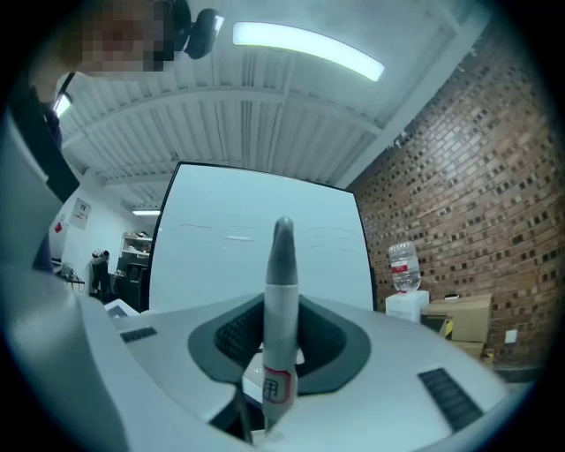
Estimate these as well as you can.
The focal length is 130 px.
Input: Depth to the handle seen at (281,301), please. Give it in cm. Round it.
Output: 8 cm
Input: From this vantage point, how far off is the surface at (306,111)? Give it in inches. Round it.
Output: 52 in
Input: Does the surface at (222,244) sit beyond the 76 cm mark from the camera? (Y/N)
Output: N
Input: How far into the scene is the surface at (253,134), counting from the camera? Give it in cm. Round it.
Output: 162 cm
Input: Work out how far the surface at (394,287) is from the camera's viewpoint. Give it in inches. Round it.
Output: 44 in
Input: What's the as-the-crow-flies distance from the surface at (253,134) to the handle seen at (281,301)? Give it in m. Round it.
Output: 2.03 m
